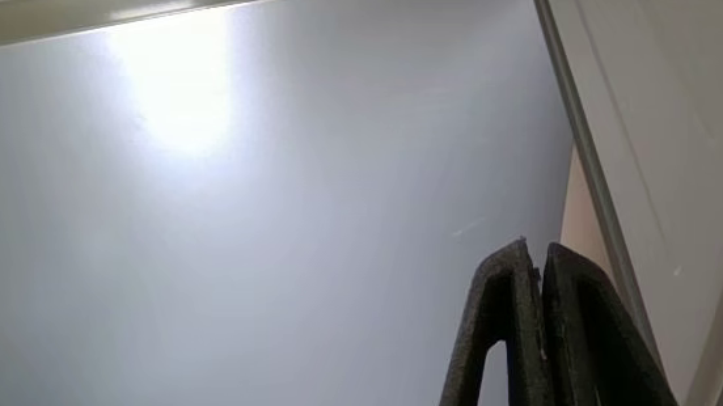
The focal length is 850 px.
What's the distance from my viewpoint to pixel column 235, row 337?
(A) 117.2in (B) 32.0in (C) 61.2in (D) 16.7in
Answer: B
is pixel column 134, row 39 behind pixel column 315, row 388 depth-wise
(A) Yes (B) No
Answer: B
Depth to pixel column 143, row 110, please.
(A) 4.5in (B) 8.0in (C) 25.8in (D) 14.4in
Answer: C
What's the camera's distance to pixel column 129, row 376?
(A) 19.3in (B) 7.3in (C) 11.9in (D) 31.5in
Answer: D
